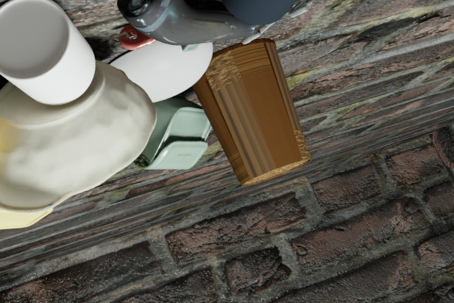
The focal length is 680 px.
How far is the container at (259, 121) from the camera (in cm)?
92.2
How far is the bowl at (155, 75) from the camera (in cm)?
83.0
